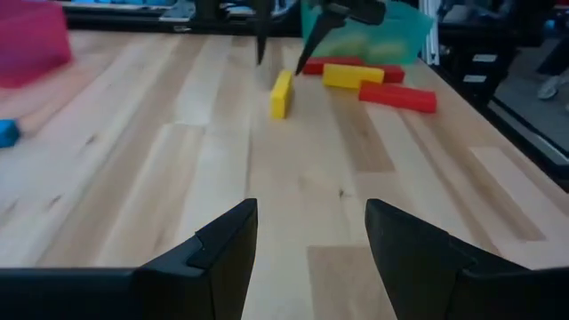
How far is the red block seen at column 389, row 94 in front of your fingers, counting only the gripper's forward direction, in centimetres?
approx. 25.2cm
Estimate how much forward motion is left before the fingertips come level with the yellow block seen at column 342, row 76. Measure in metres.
approx. 0.289m
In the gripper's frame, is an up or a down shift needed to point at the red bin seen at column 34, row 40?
up
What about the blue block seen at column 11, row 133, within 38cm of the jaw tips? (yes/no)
yes
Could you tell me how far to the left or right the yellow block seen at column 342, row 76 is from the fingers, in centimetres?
right: 6.0cm
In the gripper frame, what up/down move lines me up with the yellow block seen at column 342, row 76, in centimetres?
up: 3.4cm
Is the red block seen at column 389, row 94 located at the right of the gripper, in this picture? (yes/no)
yes
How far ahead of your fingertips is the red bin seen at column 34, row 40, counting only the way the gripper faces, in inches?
approx. 10.6in
